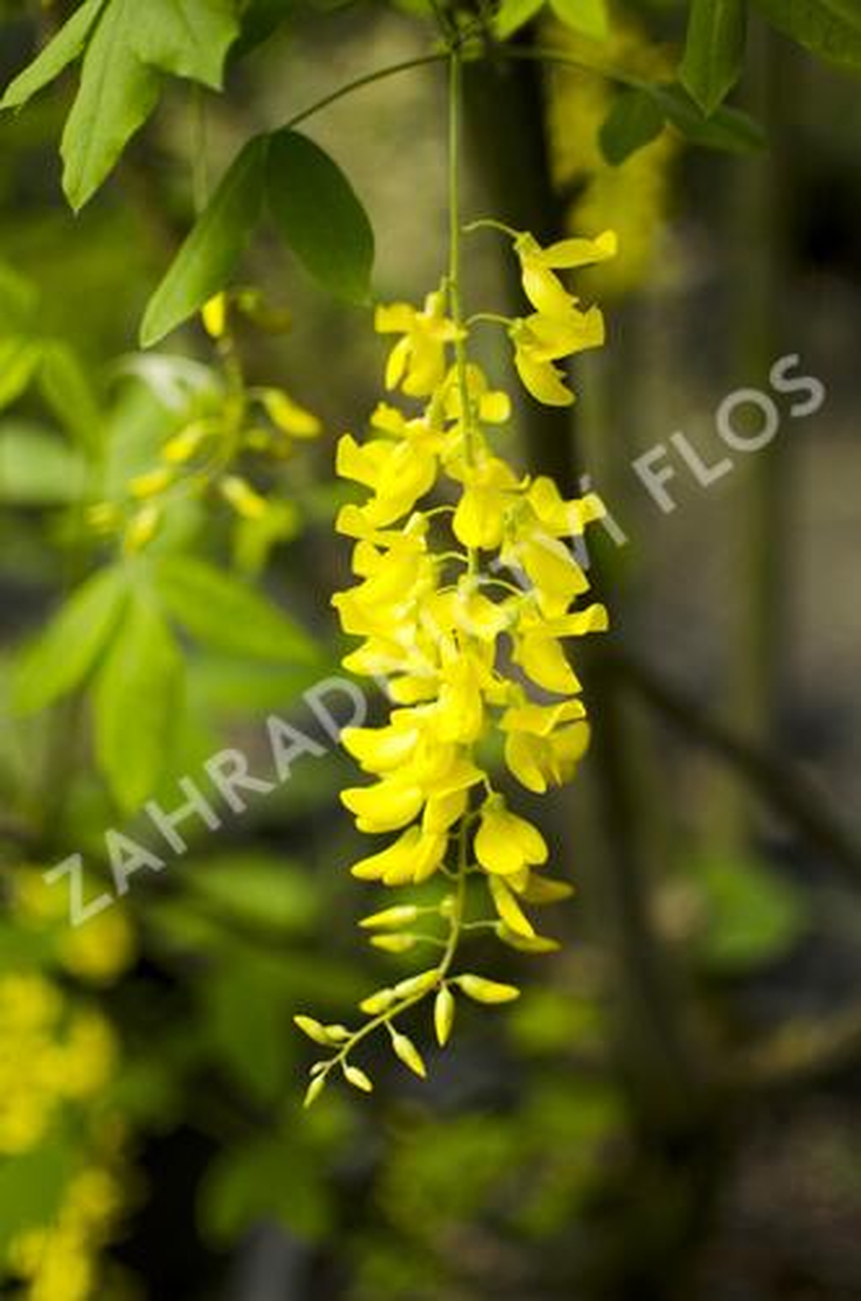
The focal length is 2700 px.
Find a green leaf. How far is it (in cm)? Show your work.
Pixel: (136, 701)
Edge pixels: (126, 810), (146, 591)
Span in the image = √((146 − 126)² + (810 − 591)²) = 220 px
Physical span ≈ 6.1 cm
Distance from the camera = focal length × physical span / span in the image = 2700 × 6.1 / 220 = 74.9 cm
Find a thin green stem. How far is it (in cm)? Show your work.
Pixel: (453, 256)
Edge pixels: (453, 48), (469, 568)
Span in the image = √((469 − 453)² + (568 − 48)²) = 520 px
Physical span ≈ 10.2 cm
Distance from the camera = focal length × physical span / span in the image = 2700 × 10.2 / 520 = 53.0 cm
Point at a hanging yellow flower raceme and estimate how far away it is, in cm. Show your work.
Pixel: (461, 646)
Edge pixels: (422, 1075), (516, 232)
Span in the image = √((516 − 422)² + (1075 − 232)²) = 848 px
Physical span ≈ 16.6 cm
Distance from the camera = focal length × physical span / span in the image = 2700 × 16.6 / 848 = 52.9 cm
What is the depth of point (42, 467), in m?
0.967
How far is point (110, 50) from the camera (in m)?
0.536
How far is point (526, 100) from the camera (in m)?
0.683
